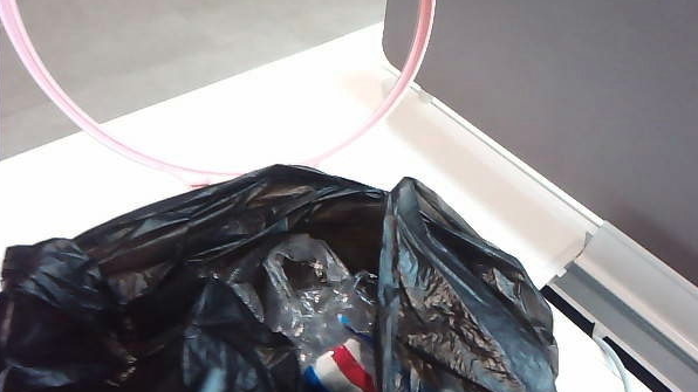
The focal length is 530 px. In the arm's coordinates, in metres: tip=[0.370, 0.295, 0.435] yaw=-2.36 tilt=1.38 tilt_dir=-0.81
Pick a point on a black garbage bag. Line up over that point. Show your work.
Black garbage bag: pixel (131, 339)
Spot straight below the gripper: below the image
Gap right in the image ≈ -0.089 m
Gap up in the image ≈ 0.075 m
Image right, in the arm's axes = (cos(yaw), sin(yaw)) = (cos(-2.36), sin(-2.36)) = (-0.710, -0.704)
Image up, in the arm's axes = (-sin(yaw), cos(yaw)) = (0.704, -0.710)
Move = gap right × image right + gap up × image up = -0.089 × (-0.710, -0.704) + 0.075 × (0.704, -0.710) = (0.116, 0.009) m
Target = tip + move = (0.370, 0.295) + (0.116, 0.009) = (0.486, 0.304) m
Distance to move = √(0.116² + 0.009²) = 0.116 m
Lined up before moving (within 0.02 m)? 0.116 ≥ 0.02, so no
